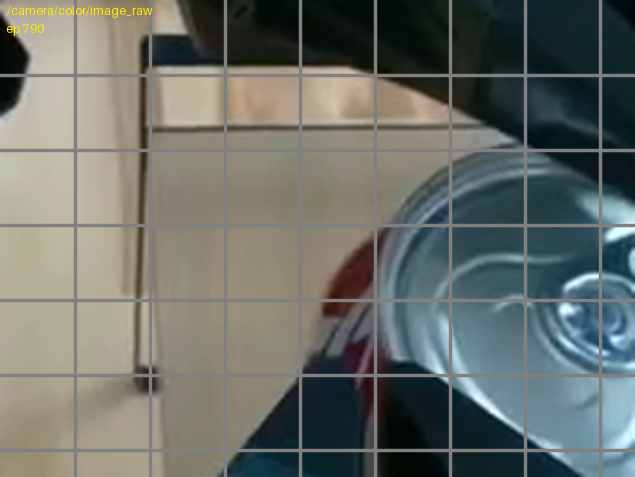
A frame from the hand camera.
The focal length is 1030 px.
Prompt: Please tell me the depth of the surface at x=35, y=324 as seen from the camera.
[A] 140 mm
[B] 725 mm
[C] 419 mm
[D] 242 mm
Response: C

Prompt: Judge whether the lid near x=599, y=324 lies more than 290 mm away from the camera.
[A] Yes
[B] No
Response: B

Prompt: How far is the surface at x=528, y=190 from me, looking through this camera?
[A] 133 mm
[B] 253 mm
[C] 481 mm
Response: A

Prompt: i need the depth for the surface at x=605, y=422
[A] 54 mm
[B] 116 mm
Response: B

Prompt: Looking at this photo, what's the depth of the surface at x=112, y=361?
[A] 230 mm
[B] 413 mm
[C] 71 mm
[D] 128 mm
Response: B

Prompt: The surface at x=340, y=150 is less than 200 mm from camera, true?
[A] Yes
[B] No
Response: B

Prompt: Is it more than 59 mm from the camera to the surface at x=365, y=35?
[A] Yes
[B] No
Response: A

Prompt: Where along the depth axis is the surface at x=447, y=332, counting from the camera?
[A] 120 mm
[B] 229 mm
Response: A

